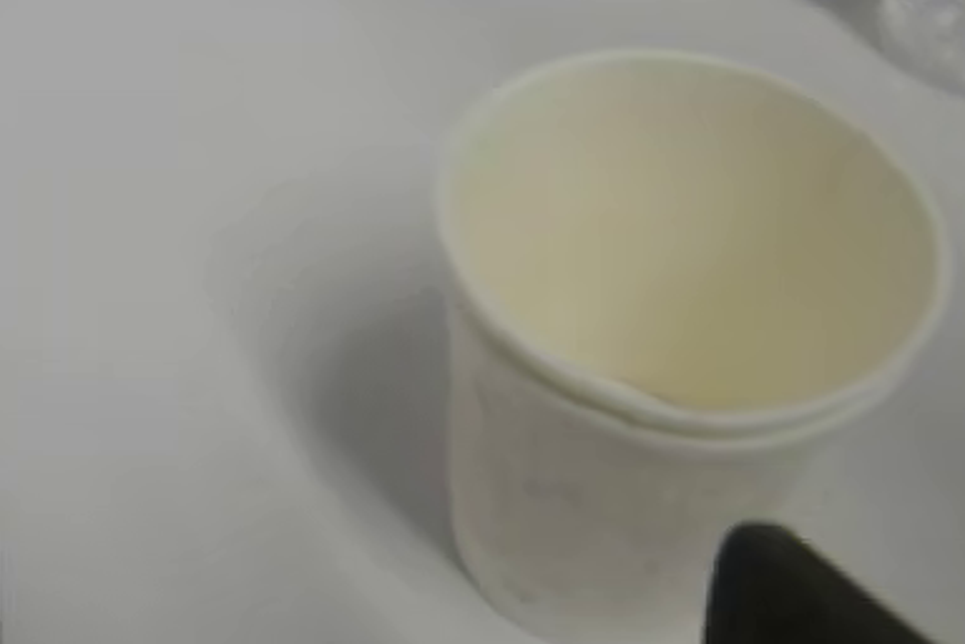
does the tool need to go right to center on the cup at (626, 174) Yep.
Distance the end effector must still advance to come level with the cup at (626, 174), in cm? 9 cm.
